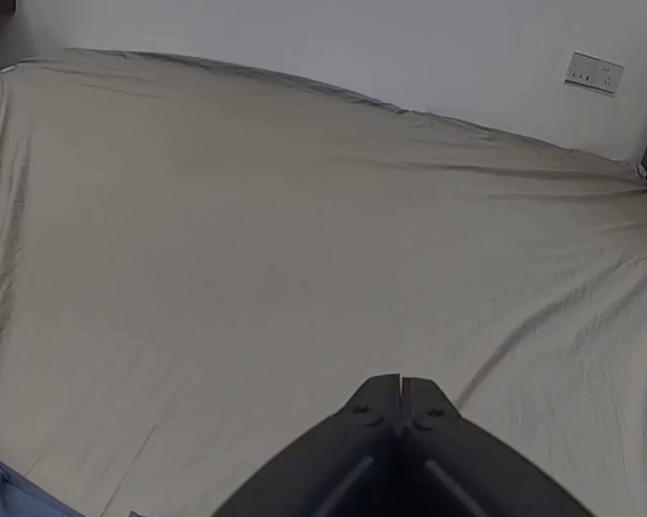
[request] Is the distance from the camera to the spot at pixel (x=296, y=59) greater than the distance to the spot at pixel (x=308, y=342)? True or false?
[reply] true
[request] Quick one: depth of the spot at pixel (x=10, y=17)? In meters, please.
[reply] approximately 1.42 meters
[request] Next, the distance between the spot at pixel (x=308, y=342) and the spot at pixel (x=467, y=21). In meters, please.
[reply] approximately 1.09 meters
[request] Say the depth of the spot at pixel (x=571, y=139). In meters, please.
[reply] approximately 1.35 meters
[request] Camera distance of the spot at pixel (x=426, y=348)? In meters, please.
[reply] approximately 0.58 meters
[request] Can you tell how far the spot at pixel (x=467, y=21) is from the camera? In meters, please.
[reply] approximately 1.21 meters
[request] the depth at the spot at pixel (x=551, y=29)? In meters, please.
[reply] approximately 1.17 meters
[request] Now find how far the spot at pixel (x=551, y=29) is from the spot at pixel (x=10, y=17). In meters, please.
[reply] approximately 1.90 meters
